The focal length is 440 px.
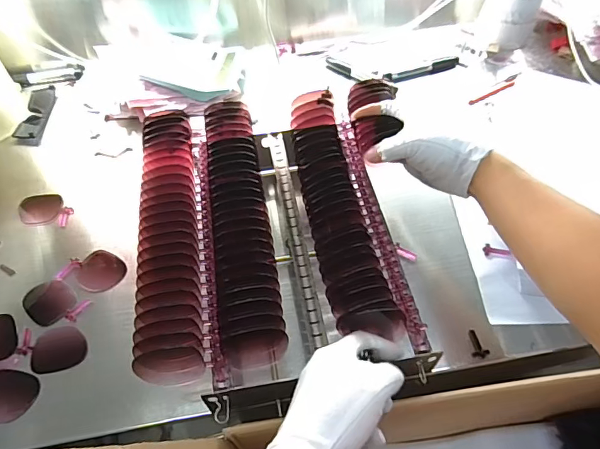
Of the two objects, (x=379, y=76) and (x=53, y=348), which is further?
(x=379, y=76)

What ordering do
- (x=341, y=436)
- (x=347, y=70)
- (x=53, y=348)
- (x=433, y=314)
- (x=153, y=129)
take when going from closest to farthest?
(x=341, y=436) < (x=53, y=348) < (x=153, y=129) < (x=433, y=314) < (x=347, y=70)

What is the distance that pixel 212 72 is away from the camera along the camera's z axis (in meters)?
0.691

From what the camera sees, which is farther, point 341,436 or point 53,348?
point 53,348

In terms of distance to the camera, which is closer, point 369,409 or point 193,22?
point 369,409

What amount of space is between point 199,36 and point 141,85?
15.7cm

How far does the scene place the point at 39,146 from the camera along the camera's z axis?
66.6 centimetres

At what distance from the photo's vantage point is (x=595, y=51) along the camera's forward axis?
69.2cm

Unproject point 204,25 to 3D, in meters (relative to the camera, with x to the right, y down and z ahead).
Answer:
(-0.167, -0.347, 0.783)

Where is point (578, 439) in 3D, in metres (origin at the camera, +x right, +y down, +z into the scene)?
(0.305, 0.236, 0.479)

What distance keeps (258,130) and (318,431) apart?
0.456m

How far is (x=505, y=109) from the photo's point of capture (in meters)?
0.662

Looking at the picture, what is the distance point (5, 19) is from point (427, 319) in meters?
0.839

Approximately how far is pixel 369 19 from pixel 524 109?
0.393 m

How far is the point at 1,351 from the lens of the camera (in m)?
0.452

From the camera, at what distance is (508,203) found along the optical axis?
0.371 meters

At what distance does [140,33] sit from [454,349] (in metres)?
0.698

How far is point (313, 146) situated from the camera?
49.1 centimetres

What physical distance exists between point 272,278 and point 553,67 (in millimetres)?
653

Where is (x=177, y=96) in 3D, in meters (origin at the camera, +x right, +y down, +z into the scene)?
(-0.184, -0.192, 0.670)

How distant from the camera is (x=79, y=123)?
69.4cm

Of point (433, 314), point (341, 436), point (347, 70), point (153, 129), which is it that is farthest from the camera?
point (347, 70)

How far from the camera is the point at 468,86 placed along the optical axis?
2.351 feet
